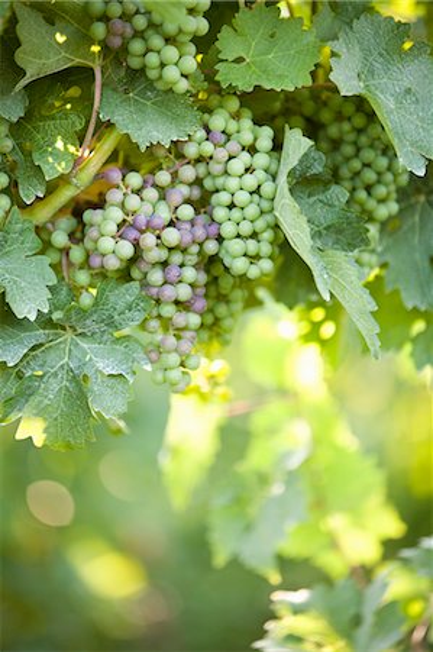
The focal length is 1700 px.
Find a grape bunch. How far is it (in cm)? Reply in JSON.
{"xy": [183, 235], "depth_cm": 95.4}
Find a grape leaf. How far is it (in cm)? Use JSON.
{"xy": [320, 261], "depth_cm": 95.4}
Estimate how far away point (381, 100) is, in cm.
97.3
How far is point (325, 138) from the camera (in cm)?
105.1
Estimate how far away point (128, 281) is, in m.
0.979
